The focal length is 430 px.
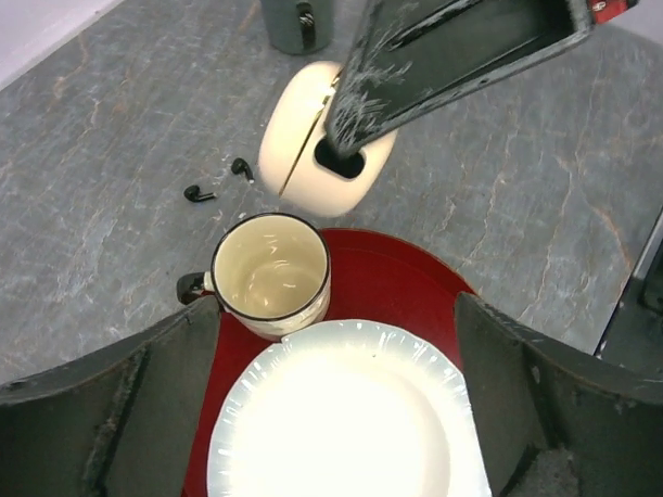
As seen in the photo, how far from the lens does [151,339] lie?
104 millimetres

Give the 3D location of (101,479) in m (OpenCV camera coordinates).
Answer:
(-0.042, 0.042, 0.077)

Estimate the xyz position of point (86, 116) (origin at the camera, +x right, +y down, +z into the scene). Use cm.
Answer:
(-28.5, -15.3, 49.8)

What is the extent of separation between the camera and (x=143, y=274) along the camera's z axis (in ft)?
1.362

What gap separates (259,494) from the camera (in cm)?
30.7

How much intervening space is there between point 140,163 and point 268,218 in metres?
0.219

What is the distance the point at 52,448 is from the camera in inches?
2.52

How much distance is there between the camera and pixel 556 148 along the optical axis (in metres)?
0.467

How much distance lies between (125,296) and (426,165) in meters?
0.334

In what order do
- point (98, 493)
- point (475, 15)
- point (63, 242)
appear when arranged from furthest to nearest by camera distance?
point (63, 242)
point (475, 15)
point (98, 493)

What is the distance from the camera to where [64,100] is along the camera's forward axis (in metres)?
0.509

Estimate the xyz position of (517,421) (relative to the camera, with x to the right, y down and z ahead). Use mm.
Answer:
(43, 40, 97)

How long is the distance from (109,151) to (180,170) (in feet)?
0.290

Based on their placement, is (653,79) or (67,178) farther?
(653,79)

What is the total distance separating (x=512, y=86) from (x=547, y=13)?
17.19 inches

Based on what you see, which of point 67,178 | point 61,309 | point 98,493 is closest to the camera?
point 98,493

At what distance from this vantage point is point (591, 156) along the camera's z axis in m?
0.461

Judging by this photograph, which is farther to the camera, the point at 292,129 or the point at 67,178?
the point at 67,178

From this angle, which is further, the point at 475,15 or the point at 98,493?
the point at 475,15

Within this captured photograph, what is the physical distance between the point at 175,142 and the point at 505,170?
365 millimetres

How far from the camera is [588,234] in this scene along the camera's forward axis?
42.2 cm

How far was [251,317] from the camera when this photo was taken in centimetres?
30.2

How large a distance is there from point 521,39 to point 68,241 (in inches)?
17.63
